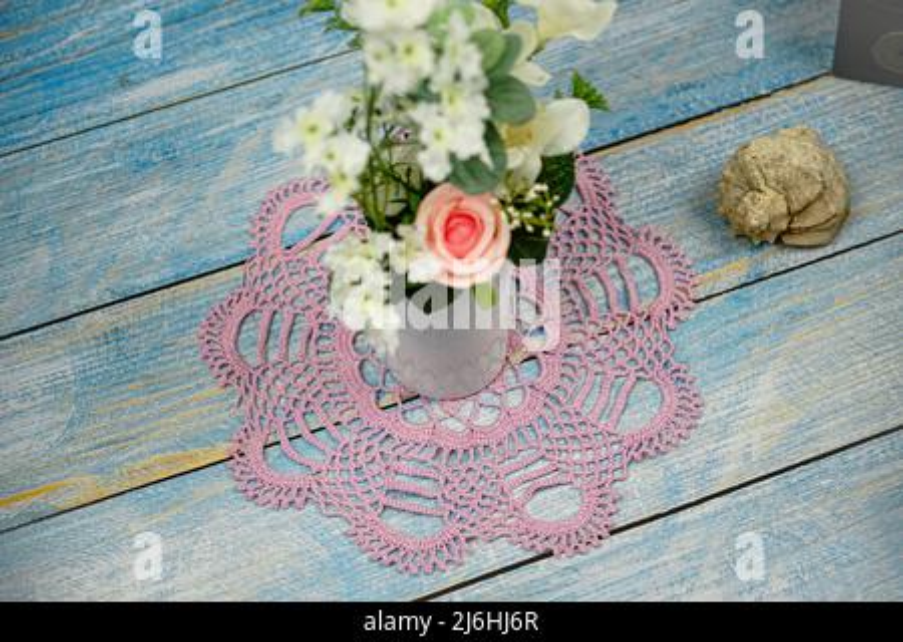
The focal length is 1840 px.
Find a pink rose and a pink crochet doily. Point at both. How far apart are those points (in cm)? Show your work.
Pink rose: pixel (464, 235), depth ≈ 92.8 cm
Pink crochet doily: pixel (476, 436), depth ≈ 107.9 cm
Gap in the image plane ≈ 11.1 cm
Depth gap = 107.9 - 92.8 = 15.1 cm
Distance = √(gap in the image plane² + depth gap²) = √(11.1² + 15.1²) = 18.7 cm
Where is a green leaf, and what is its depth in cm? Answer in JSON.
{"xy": [482, 171], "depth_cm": 90.7}
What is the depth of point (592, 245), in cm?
114.6
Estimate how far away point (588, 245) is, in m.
1.15
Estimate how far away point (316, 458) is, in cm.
108.1
